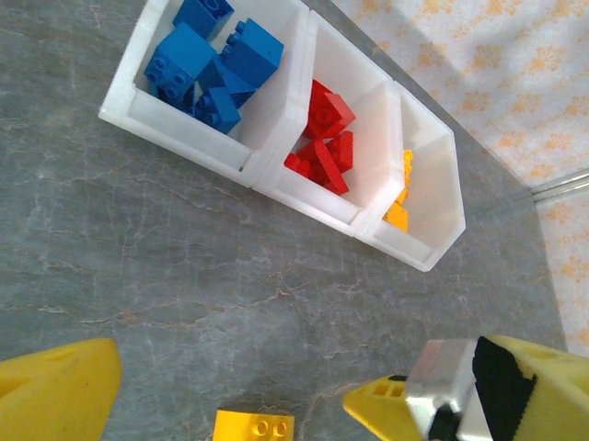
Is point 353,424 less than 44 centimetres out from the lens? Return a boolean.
true
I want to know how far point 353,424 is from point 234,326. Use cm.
14.6 centimetres
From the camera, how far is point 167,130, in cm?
25.4 centimetres
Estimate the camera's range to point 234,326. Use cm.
27.9 centimetres
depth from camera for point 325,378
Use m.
0.315 metres
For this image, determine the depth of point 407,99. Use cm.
41.0 centimetres
